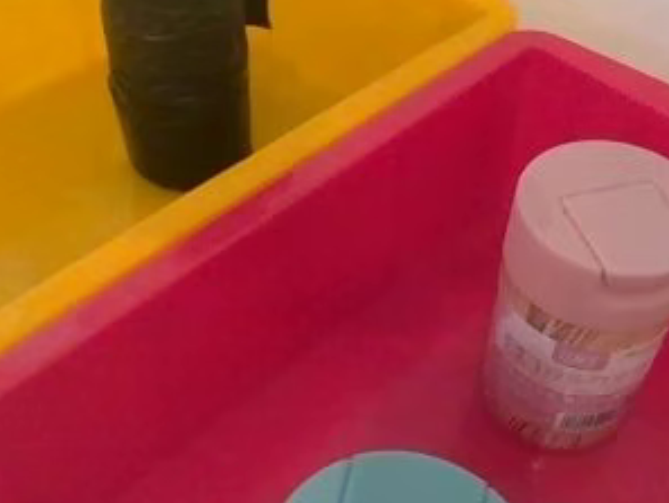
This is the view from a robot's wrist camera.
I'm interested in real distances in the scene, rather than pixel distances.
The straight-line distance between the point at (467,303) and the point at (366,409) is 6 cm.
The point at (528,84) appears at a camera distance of 29 cm.
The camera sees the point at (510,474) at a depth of 25 cm.
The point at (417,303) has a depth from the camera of 30 cm.
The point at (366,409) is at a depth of 27 cm.
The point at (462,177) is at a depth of 30 cm.
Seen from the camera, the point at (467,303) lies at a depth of 30 cm.
